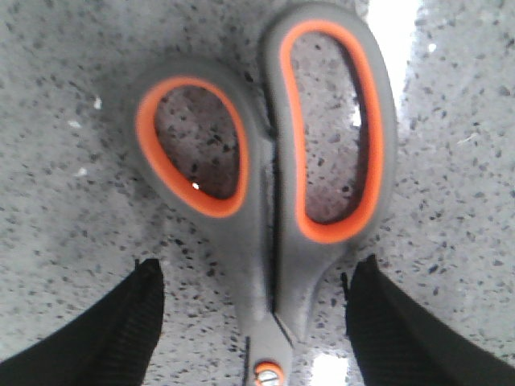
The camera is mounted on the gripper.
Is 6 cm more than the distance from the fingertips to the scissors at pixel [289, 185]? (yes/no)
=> yes
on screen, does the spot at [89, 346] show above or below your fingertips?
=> below
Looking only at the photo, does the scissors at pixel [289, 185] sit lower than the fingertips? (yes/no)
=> no
